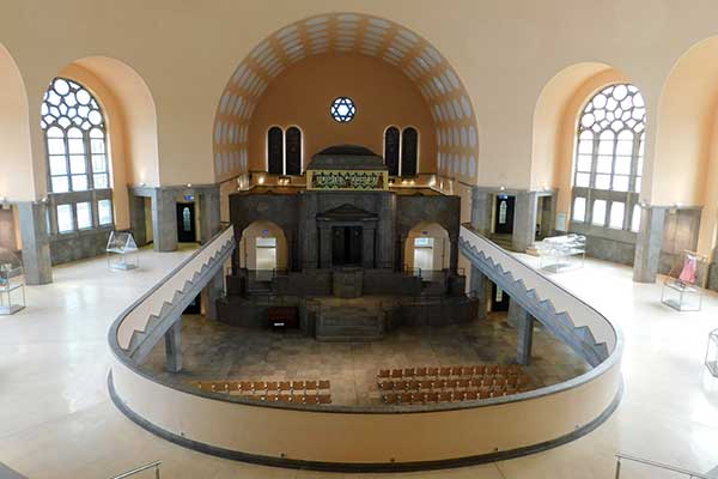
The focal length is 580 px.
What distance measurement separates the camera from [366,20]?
75.9 ft

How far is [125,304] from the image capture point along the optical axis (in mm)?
15609

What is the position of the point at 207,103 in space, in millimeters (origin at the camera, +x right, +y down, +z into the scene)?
(-5701, -5115, 21828)

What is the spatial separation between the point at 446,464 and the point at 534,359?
1250 centimetres

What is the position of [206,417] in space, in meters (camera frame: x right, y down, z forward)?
(-2.30, 2.68, 8.74)

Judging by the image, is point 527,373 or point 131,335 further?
point 527,373

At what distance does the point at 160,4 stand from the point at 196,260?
9.03 m

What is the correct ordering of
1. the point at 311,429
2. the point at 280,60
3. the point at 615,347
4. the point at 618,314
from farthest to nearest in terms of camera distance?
1. the point at 280,60
2. the point at 618,314
3. the point at 615,347
4. the point at 311,429

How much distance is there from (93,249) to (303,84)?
47.0ft

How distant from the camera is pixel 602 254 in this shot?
2230 centimetres

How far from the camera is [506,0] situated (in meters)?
20.9

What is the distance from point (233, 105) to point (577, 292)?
52.2ft

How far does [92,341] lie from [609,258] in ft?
59.0

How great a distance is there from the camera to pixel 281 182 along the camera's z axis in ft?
103

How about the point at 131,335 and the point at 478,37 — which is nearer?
the point at 131,335

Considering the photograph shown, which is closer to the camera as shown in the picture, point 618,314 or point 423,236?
point 618,314

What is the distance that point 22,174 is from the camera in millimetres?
16984

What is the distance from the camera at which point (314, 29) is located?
24172 mm

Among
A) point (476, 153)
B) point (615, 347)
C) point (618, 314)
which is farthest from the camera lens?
point (476, 153)

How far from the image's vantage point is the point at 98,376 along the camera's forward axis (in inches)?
443

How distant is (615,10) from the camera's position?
62.3 ft

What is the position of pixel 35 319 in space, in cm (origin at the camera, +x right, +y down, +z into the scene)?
(-816, 200, 1460)

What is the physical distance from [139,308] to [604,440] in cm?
966
